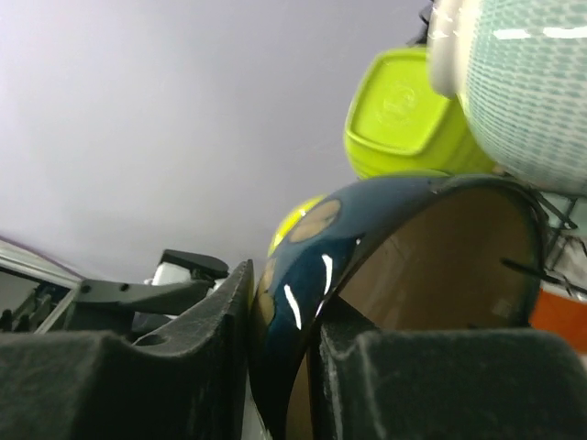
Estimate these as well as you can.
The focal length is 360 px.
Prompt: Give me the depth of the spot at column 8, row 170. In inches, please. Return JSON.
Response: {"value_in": 28.1}

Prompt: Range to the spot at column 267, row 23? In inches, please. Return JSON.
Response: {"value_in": 23.4}

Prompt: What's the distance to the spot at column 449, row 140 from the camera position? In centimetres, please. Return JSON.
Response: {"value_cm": 18.2}

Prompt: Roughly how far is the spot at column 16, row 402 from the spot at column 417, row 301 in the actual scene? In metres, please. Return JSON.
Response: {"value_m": 0.172}

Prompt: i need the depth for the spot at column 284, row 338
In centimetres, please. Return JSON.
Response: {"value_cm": 9.8}

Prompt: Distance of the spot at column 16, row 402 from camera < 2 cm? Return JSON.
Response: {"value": false}

